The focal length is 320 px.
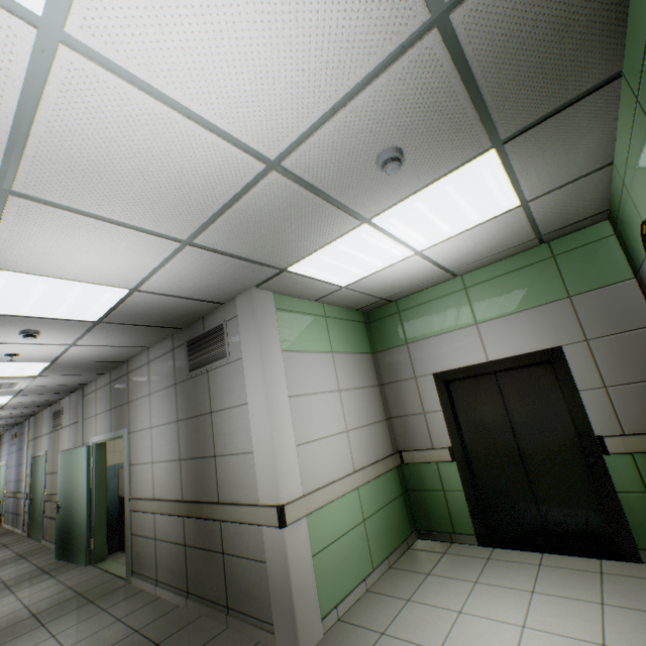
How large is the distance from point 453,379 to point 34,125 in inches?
177

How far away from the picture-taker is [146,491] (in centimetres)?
468

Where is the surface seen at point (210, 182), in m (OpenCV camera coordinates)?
(-0.66, -0.83, 1.90)

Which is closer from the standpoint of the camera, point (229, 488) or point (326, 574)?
point (326, 574)

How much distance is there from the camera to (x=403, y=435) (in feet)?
15.4

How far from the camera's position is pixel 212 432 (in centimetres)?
375

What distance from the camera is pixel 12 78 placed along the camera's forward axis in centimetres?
121

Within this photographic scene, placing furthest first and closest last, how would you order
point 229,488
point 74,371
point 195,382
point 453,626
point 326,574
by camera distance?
point 74,371 > point 195,382 > point 229,488 > point 326,574 > point 453,626

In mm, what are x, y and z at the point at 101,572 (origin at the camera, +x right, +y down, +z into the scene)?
(-3649, 4115, 5320)

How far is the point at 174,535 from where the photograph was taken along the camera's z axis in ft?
13.4

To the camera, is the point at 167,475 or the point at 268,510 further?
the point at 167,475

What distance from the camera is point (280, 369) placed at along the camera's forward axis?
3.42 meters

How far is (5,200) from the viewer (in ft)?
5.82

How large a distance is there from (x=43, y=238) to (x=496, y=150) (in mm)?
3008

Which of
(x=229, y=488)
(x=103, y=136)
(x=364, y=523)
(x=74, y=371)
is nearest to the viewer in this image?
(x=103, y=136)

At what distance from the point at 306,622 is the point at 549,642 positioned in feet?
6.09

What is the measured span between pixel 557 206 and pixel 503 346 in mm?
1691

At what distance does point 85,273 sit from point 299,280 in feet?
6.21

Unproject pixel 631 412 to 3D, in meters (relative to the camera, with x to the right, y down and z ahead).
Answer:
(3.05, 0.88, 3.19)

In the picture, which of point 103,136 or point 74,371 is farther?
point 74,371

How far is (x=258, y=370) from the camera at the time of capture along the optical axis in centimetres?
328

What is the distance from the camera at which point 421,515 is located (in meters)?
4.42

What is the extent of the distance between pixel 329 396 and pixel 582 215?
3277 mm
